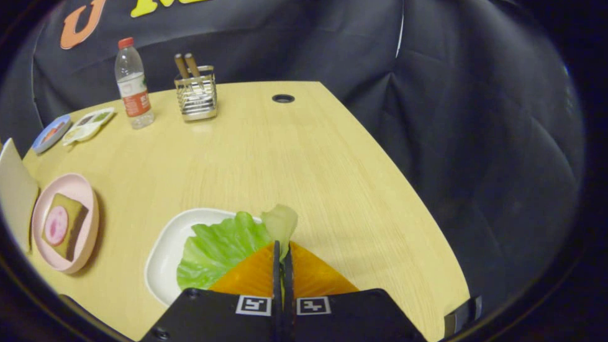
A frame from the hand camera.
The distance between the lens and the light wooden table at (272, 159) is 306 mm.
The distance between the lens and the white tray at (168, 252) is 160 mm.
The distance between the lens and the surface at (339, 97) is 777 mm.
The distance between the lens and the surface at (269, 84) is 565 mm.
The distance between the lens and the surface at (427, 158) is 621 mm.
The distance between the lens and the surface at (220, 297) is 64 mm.
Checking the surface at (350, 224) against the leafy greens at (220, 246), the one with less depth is the leafy greens at (220, 246).
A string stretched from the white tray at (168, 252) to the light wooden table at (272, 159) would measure 214 mm.
